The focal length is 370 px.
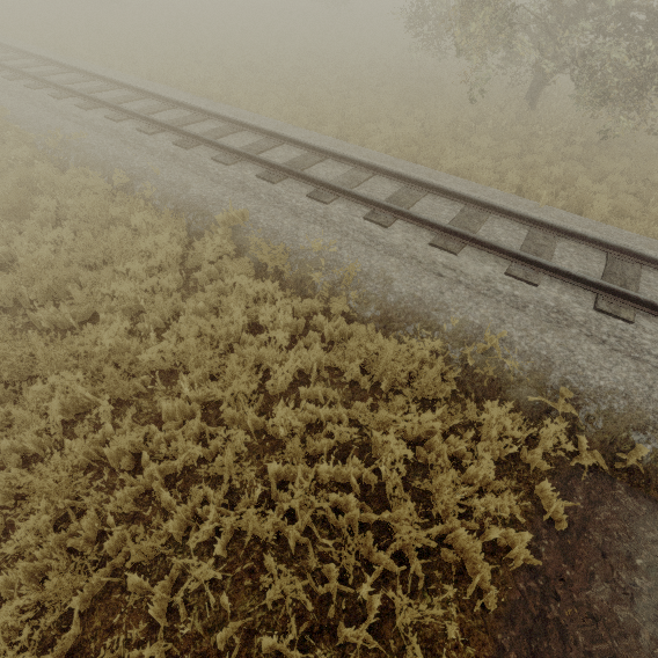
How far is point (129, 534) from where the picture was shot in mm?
3519

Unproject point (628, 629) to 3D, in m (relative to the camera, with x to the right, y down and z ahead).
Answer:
(2.86, 2.86, 3.56)

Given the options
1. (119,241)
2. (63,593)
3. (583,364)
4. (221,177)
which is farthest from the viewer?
(221,177)

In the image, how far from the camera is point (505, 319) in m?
5.66

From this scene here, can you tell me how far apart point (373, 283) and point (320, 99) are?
10.9 meters

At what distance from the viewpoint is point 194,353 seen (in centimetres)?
495

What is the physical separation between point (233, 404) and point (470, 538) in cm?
298

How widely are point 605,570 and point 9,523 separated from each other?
6133 millimetres

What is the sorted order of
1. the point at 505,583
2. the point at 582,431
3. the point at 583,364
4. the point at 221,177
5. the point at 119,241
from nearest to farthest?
the point at 505,583 → the point at 582,431 → the point at 583,364 → the point at 119,241 → the point at 221,177

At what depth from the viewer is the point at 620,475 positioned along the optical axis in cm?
458

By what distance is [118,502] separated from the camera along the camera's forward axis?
154 inches

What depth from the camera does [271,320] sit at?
5.65 metres

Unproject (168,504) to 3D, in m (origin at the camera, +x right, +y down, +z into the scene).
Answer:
(-1.66, 1.82, 3.92)

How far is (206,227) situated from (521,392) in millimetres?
6264

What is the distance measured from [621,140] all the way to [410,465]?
50.1 feet

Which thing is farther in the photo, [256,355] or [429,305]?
[429,305]

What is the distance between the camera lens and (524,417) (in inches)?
193

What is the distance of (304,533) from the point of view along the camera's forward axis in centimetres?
393

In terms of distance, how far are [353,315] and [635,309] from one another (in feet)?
14.4

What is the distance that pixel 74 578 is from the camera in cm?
333

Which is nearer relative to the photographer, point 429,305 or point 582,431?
point 582,431

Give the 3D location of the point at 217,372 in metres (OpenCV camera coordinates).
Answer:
(-1.50, 0.58, 5.03)

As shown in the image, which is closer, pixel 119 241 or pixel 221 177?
pixel 119 241
